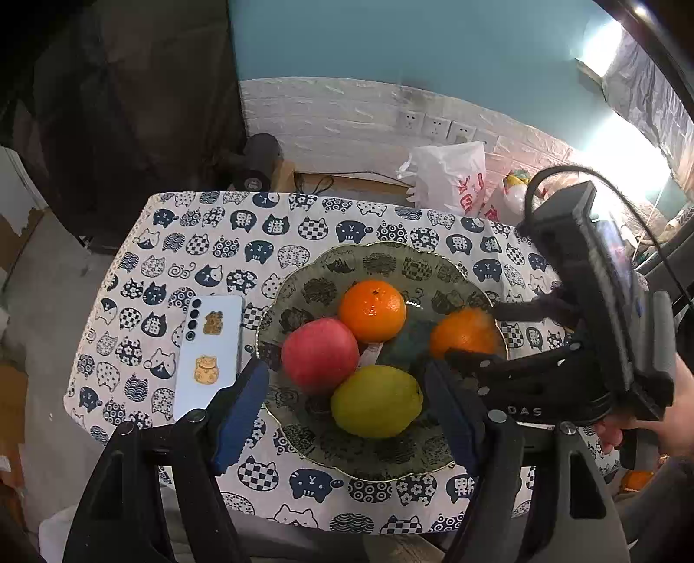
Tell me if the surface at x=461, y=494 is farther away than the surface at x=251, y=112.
no
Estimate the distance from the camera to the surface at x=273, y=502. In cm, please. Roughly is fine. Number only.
18
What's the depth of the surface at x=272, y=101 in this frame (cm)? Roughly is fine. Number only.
67
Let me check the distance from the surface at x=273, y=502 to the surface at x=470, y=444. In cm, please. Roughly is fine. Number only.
22
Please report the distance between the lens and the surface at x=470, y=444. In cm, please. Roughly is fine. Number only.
6
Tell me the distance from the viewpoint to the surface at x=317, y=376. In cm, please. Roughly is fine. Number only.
22
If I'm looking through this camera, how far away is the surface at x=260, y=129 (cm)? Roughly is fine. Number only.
76
